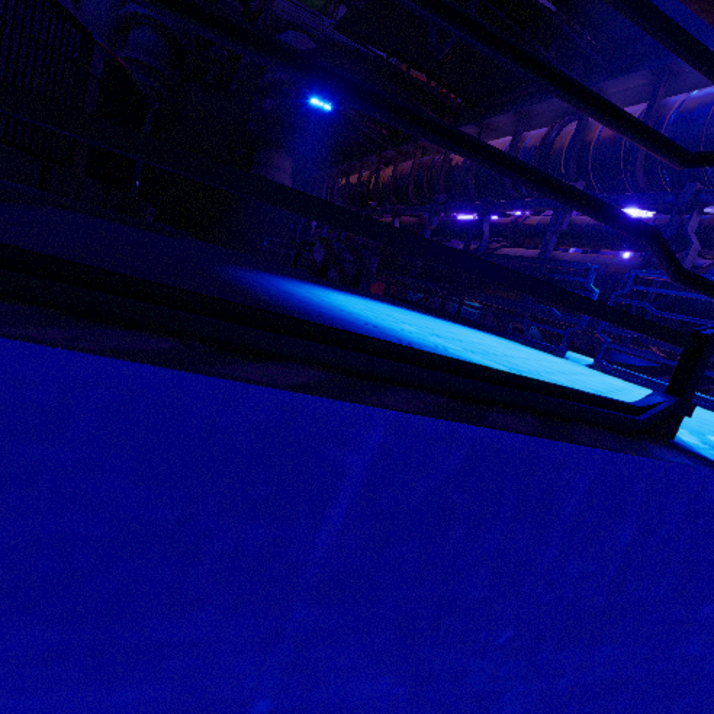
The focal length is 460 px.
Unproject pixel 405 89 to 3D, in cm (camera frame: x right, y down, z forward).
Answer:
(134, -749, 1317)

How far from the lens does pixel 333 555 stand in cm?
94

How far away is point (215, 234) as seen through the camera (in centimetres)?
2775

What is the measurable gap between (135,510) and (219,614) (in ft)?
0.94

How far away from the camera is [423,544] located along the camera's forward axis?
102cm

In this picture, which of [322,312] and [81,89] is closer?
[322,312]

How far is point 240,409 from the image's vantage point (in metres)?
0.78

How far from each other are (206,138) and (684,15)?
24735 millimetres

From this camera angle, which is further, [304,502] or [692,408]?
[692,408]

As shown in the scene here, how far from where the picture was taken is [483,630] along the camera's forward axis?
1172 mm

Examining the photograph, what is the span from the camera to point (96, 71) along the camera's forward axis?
10045 mm

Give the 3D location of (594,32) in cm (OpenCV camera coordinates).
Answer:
(414, -567, 837)

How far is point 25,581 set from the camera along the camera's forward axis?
726mm

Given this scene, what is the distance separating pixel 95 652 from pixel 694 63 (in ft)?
6.47

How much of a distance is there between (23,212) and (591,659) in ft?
12.1

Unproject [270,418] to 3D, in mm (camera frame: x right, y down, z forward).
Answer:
(-153, 109, 808)

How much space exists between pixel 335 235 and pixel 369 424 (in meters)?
22.6

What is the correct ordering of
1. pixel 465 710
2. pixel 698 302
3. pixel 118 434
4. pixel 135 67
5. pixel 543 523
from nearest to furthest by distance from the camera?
pixel 118 434
pixel 543 523
pixel 465 710
pixel 698 302
pixel 135 67

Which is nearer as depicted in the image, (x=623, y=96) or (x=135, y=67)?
(x=623, y=96)

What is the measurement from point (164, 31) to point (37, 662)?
1158 inches

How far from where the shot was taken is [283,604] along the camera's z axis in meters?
0.92

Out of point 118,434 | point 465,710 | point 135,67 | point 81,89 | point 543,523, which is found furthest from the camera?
point 135,67

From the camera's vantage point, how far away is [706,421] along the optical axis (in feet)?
10.0
